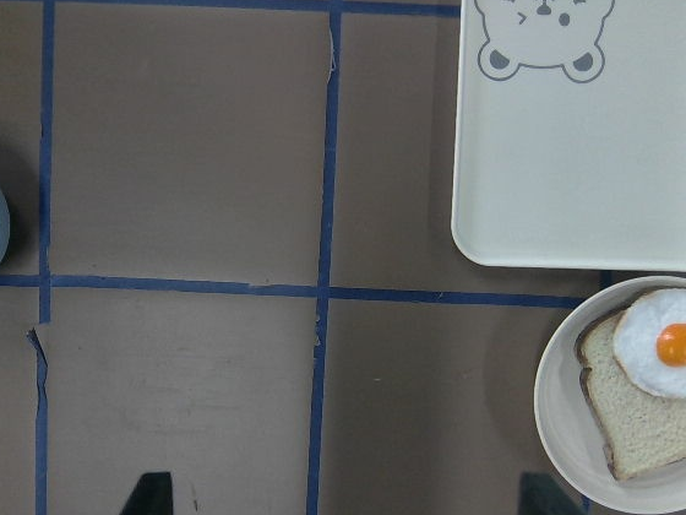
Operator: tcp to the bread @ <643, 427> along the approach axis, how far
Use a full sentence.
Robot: For the fingertips to be even with the bread @ <643, 427>, the arm must advance 306 mm.
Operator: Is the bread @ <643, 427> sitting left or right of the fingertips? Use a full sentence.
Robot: Relative to the gripper, the bread @ <643, 427> is on the right.
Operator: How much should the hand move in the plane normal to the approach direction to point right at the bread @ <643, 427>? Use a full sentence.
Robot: The sideways and vertical offset from the gripper's axis to the bread @ <643, 427> is 275 mm to the right and 98 mm down.
